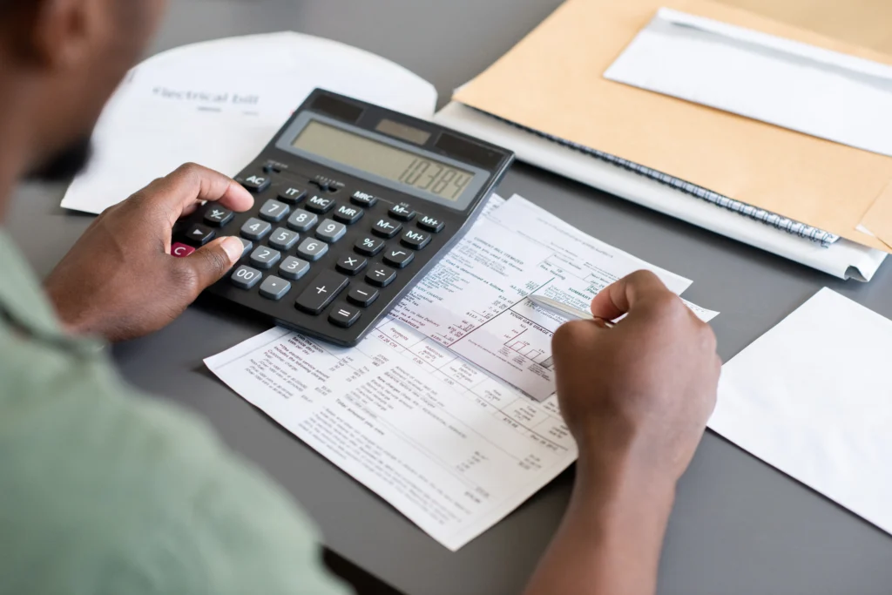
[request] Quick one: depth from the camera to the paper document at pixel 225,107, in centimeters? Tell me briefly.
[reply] Depth: 89.4 centimeters.
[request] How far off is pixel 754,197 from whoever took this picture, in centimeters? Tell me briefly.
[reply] Roughly 80.7 centimeters.
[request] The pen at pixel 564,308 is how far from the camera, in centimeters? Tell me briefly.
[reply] The camera is 73.7 centimeters from the pen at pixel 564,308.
